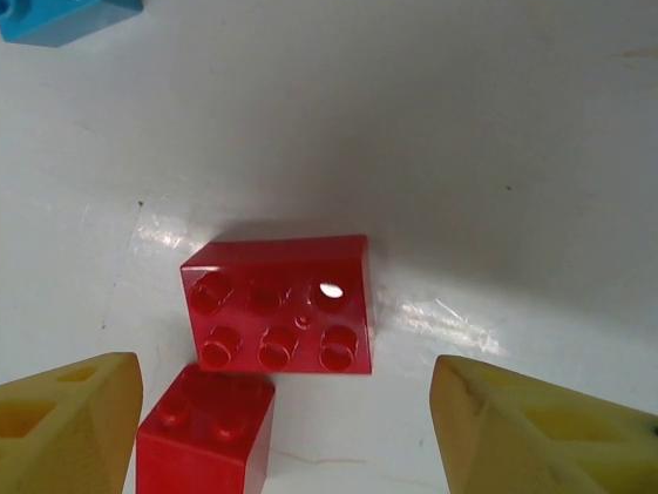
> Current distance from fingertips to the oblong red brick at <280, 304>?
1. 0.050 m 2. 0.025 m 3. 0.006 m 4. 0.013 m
2.
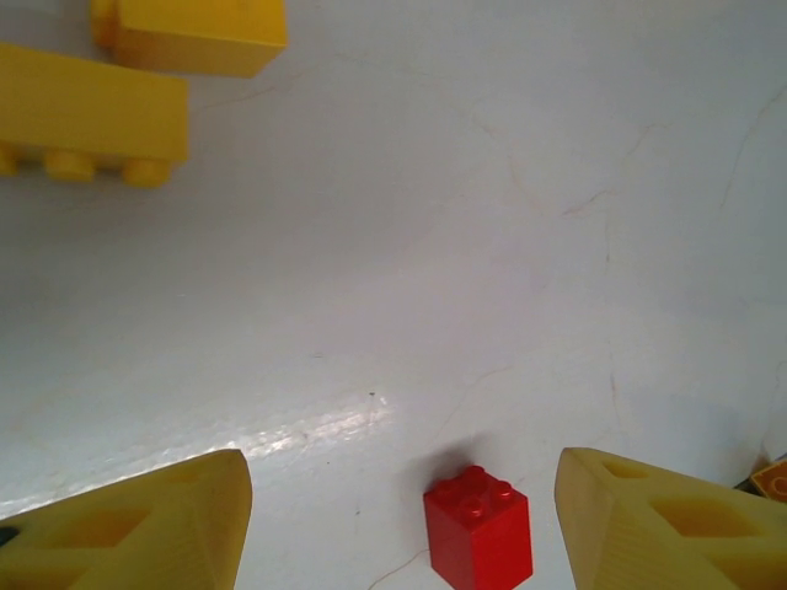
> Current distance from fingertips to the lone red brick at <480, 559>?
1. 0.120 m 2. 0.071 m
1.
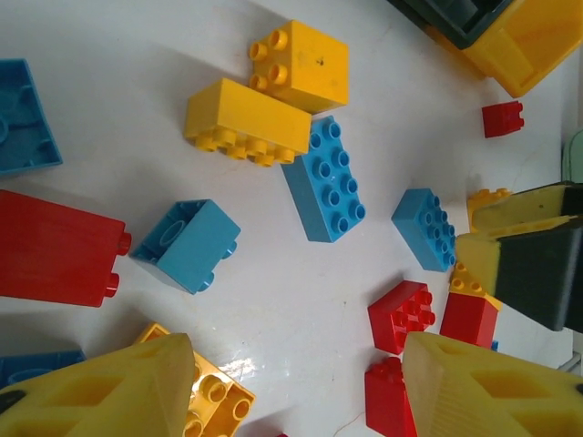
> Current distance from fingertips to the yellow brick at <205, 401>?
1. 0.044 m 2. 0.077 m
2.
